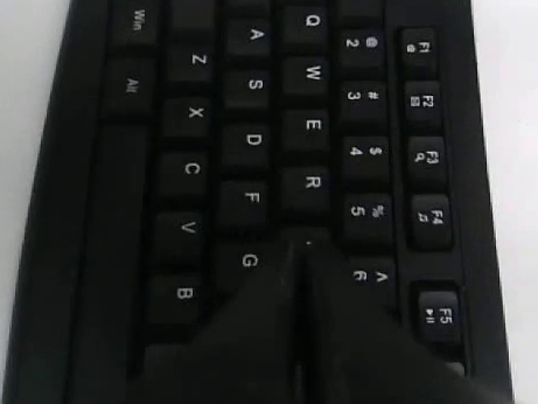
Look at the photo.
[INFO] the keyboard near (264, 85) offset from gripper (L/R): left 1.0 centimetres
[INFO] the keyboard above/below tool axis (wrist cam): up 2.8 centimetres
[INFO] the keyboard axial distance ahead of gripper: 8.2 centimetres
